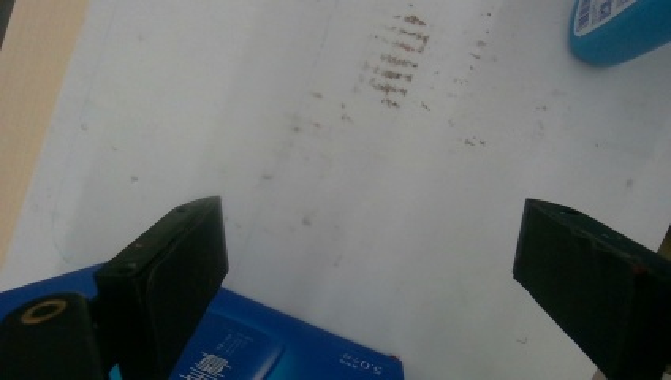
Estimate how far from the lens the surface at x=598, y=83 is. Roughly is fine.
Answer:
26 cm
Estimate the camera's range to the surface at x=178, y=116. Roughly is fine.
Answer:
29 cm
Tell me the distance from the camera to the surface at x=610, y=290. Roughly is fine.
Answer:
6 cm
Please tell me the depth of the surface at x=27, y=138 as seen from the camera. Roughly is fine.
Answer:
31 cm
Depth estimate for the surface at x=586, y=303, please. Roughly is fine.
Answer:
7 cm
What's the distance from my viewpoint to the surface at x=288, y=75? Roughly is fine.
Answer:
28 cm
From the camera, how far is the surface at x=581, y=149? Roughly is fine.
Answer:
26 cm
